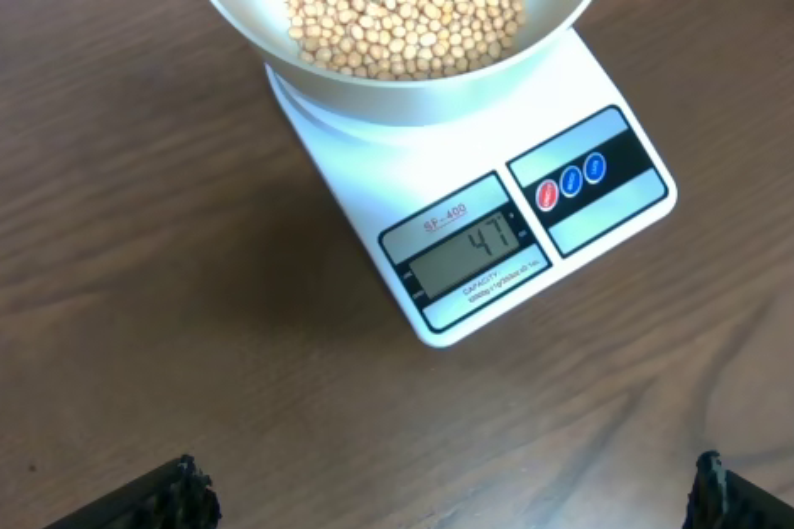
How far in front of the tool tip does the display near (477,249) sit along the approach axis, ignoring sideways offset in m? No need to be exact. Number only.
0.18
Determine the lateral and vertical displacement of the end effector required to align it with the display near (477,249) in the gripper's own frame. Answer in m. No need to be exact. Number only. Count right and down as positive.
(0.01, 0.02)
